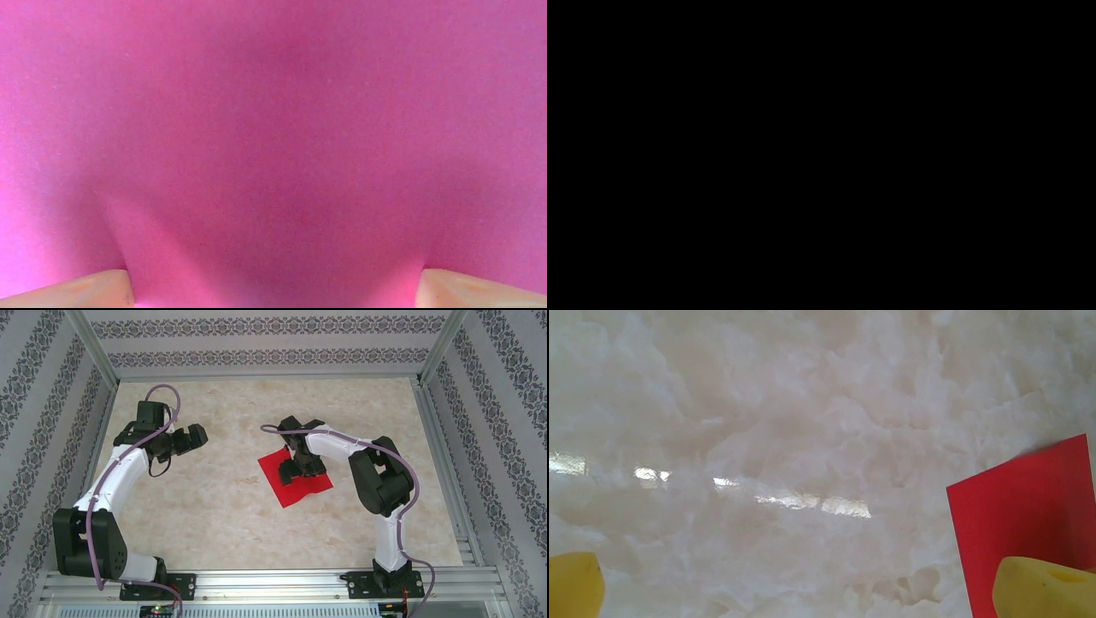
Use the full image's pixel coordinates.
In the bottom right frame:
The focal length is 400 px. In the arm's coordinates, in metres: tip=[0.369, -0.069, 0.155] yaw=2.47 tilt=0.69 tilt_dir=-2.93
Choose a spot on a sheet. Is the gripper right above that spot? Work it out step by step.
Sheet: pixel (1024, 507)
Spot straight below the gripper: (679, 503)
Error right in the picture ≈ 0.287 m
Error up in the picture ≈ -0.017 m
Picture right, in the arm's axes = (cos(yaw), sin(yaw)) = (cos(2.47), sin(2.47)) = (-0.783, 0.622)
Picture up, in the arm's axes = (-sin(yaw), cos(yaw)) = (-0.622, -0.783)
Move = error right × picture right + error up × picture up = 0.287 × (-0.783, 0.622) + (-0.017) × (-0.622, -0.783) = (-0.214, 0.192) m
Goal = tip + move = (0.369, -0.069) + (-0.214, 0.192) = (0.155, 0.123) m
Distance to move = √((-0.214)² + 0.192²) = 0.288 m
Lined up (within 0.02 m)? 0.288 ≥ 0.02, so no
